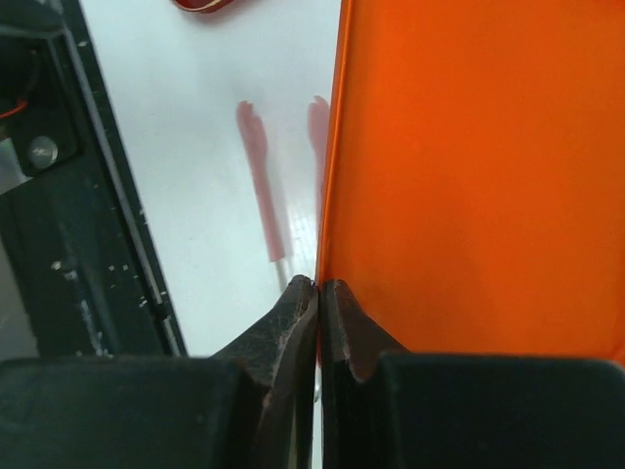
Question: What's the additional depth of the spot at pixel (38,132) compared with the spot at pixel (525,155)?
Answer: Around 9.2 inches.

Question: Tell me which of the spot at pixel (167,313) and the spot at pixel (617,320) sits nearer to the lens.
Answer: The spot at pixel (617,320).

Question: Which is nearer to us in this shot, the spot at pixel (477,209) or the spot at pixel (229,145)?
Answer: The spot at pixel (477,209).

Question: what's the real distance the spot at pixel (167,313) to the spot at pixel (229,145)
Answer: Around 6.3 inches.

